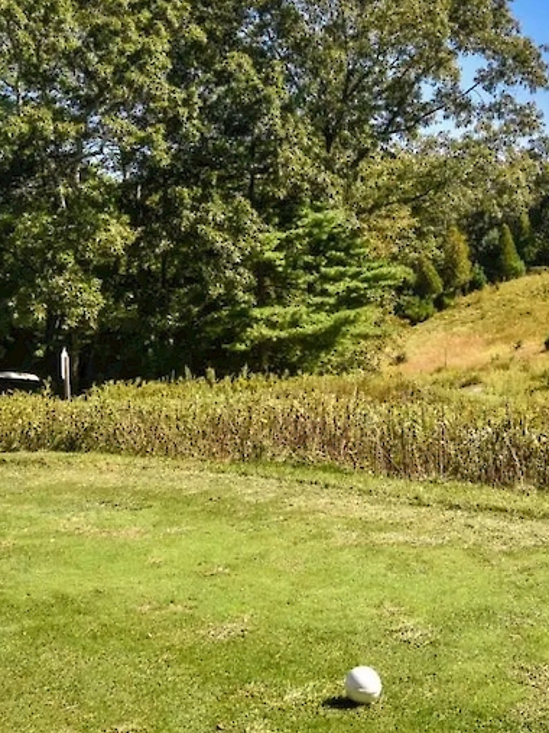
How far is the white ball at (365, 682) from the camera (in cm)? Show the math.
Endpoints: (363, 665), (363, 704)
Real span ≈ 17.1 cm
Apparent span = 704 - 665 = 39 px
Focal length ≈ 840 px
Depth = focal length · real span / apparent span = 840 · 17.1 / 39 = 368.3 cm
